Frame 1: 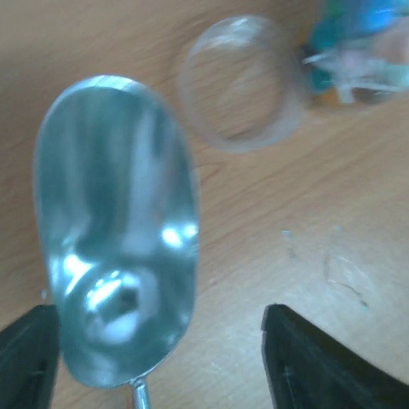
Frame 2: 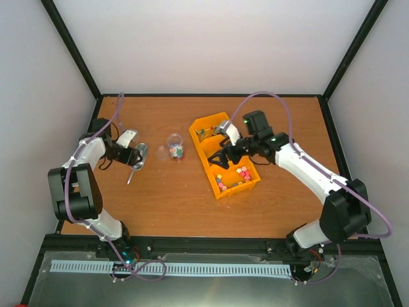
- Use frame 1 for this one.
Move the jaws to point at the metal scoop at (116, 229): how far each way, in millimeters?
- 17 mm left, then 12 mm up
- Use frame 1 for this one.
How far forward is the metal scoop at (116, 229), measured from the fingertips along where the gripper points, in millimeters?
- 35 mm
